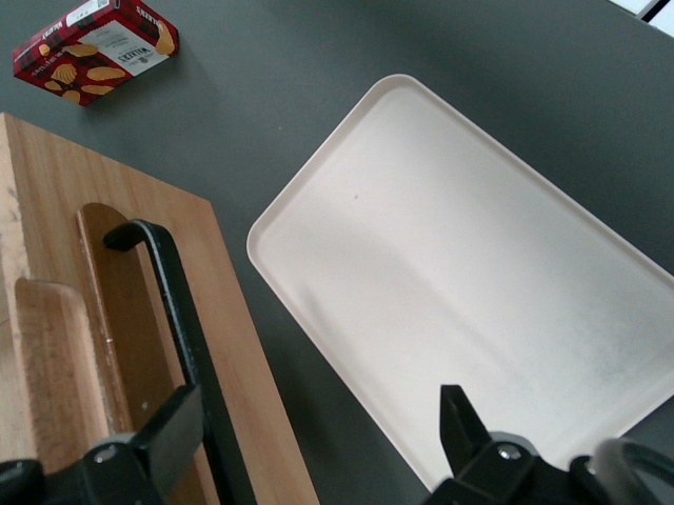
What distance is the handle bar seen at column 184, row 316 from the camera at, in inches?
About 7.4 in.

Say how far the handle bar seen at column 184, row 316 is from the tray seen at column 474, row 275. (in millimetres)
About 273 mm, straight-line.

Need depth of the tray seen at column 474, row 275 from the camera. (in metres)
Its depth is about 0.378 m.

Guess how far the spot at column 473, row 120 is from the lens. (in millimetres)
That's 397 mm.

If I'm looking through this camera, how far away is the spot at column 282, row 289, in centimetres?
Its depth is about 45.5 cm.

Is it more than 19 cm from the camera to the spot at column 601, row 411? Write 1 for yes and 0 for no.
1

